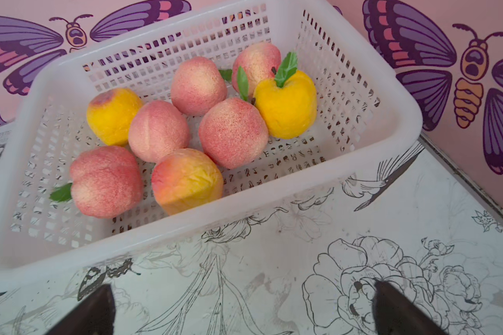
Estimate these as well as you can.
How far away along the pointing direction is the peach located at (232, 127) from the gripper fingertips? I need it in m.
Close to 0.175 m.
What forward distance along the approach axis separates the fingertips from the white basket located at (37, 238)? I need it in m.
About 0.108 m, forward only.
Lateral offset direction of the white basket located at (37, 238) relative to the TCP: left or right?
Left for the white basket located at (37, 238).
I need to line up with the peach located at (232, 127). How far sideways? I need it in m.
Looks like 0.012 m left.
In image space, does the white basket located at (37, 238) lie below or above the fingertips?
The white basket located at (37, 238) appears above the fingertips in the picture.
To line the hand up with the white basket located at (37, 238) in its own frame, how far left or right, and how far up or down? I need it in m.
Go 0.180 m left and 0.079 m down.
